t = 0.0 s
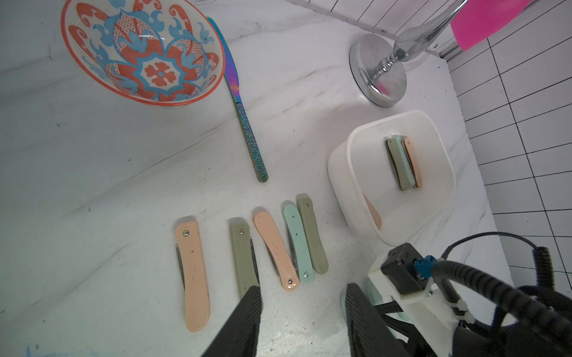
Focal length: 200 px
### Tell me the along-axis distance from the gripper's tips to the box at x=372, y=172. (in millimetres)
Ignoring sideways offset, the box at x=372, y=172 is ahead of the fingertips along the gripper's axis by 271 millimetres.

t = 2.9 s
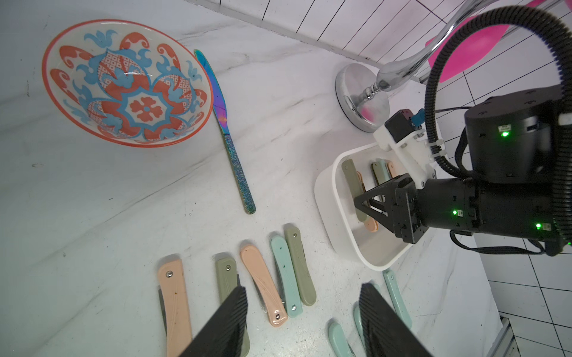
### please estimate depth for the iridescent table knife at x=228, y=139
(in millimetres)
From the look of it, the iridescent table knife at x=228, y=139 is 269 millimetres from the camera.

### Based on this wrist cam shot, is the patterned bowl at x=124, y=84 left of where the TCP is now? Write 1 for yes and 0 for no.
1

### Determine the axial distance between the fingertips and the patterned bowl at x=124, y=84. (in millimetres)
The axial distance from the jaws to the patterned bowl at x=124, y=84 is 173 millimetres.

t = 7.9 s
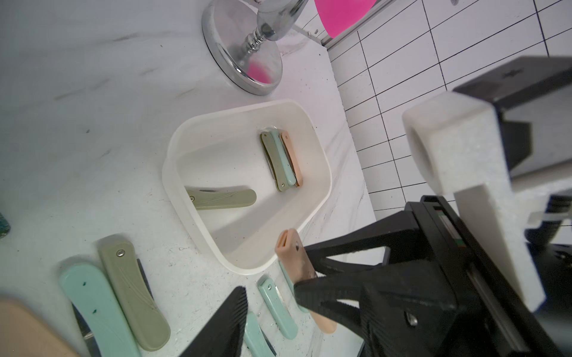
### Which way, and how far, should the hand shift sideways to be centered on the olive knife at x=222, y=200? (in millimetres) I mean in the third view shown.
Taken left-right from the claw, the olive knife at x=222, y=200 is located 95 millimetres to the left.

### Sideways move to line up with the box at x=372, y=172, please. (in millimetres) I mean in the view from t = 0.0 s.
Taken left-right from the claw, the box at x=372, y=172 is located 140 millimetres to the right.

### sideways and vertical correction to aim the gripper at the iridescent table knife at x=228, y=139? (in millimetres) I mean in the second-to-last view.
Before approaching the iridescent table knife at x=228, y=139, the arm must first move 90 millimetres to the left and 12 millimetres up.

